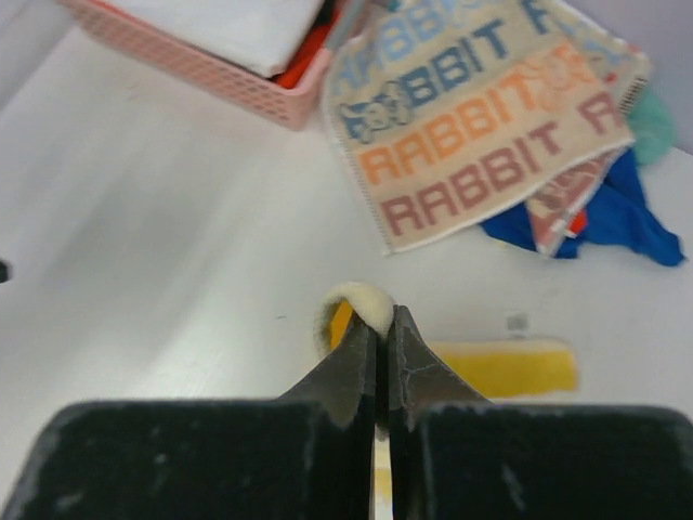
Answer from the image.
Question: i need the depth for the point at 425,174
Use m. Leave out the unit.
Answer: 0.504

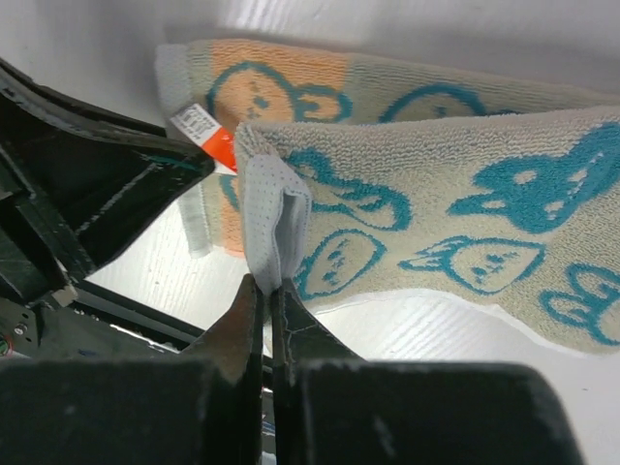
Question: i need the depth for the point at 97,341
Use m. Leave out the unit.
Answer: 0.366

